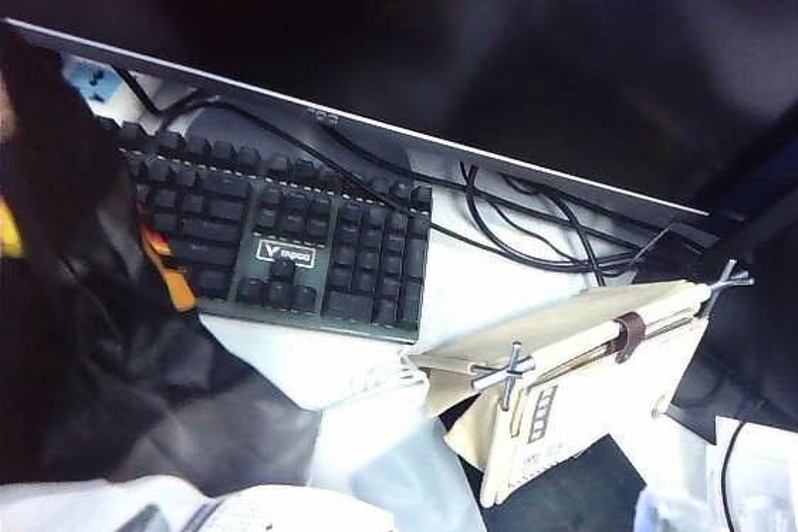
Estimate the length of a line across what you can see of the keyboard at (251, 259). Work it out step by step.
Real size ≈ 13.4 cm
Edge pixels: (240, 317), (271, 156)
Apparent size = √((271 − 240)² + (317 − 156)²) = 164 px
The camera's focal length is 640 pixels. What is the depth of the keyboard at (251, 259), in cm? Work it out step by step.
Depth = focal length × real size ÷ apparent size = 640 × 13.4 ÷ 164 = 52.3 cm
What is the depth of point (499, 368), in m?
0.407
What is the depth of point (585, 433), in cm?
51.0
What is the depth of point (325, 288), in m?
0.501
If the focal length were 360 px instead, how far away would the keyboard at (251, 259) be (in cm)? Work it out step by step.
Depth = focal length × real size ÷ apparent size = 360 × 13.4 ÷ 164 = 29.4 cm
